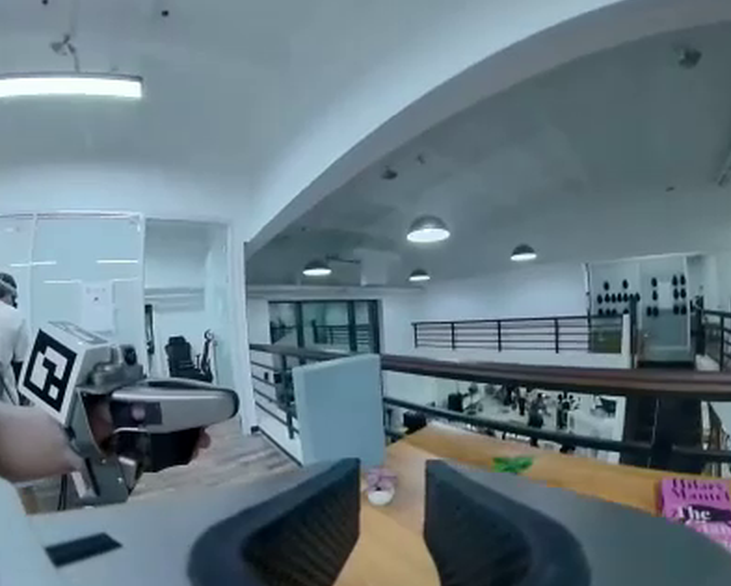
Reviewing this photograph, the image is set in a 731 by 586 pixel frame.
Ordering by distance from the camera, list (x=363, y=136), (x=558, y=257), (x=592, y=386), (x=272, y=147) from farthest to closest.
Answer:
(x=558, y=257) > (x=272, y=147) > (x=363, y=136) > (x=592, y=386)

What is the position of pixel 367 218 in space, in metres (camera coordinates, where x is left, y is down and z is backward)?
(-0.024, -1.564, -5.861)

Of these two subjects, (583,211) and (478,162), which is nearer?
(478,162)

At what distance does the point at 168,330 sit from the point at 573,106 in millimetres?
6911

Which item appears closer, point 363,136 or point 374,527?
point 374,527

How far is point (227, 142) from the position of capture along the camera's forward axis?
2943 mm

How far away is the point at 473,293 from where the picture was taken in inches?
267.79

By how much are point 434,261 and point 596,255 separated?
3828mm

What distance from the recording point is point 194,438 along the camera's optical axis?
0.795ft

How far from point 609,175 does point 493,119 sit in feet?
8.836

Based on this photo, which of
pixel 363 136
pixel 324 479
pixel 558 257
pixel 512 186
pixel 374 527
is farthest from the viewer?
pixel 558 257

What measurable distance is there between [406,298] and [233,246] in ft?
17.265

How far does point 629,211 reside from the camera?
154.50 inches

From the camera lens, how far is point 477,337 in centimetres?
665.4

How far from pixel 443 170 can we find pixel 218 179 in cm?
305.4

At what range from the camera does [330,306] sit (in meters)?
6.750

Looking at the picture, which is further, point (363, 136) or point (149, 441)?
point (363, 136)

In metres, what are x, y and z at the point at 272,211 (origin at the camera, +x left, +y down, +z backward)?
(0.827, -0.728, -2.442)

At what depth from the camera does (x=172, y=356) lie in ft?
14.551

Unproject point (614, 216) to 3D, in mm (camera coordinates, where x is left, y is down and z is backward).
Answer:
(-4730, -1604, -4172)

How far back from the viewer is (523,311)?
5.855 m

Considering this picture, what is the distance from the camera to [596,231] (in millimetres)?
4524

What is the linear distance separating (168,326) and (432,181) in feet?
17.268
